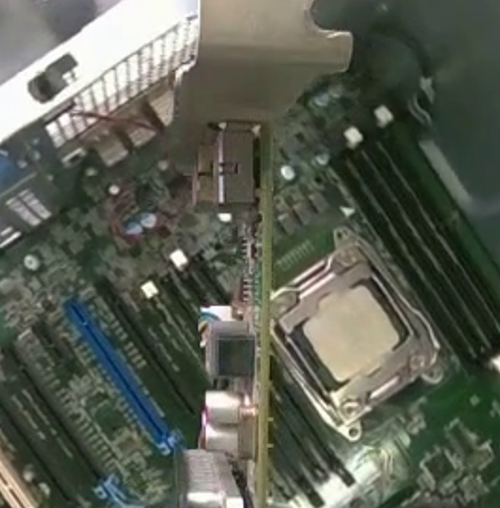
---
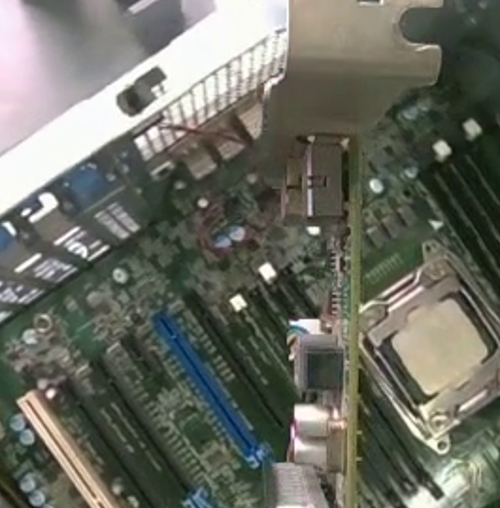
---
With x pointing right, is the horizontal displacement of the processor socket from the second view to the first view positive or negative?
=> negative
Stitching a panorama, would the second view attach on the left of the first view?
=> yes
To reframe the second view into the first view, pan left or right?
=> right
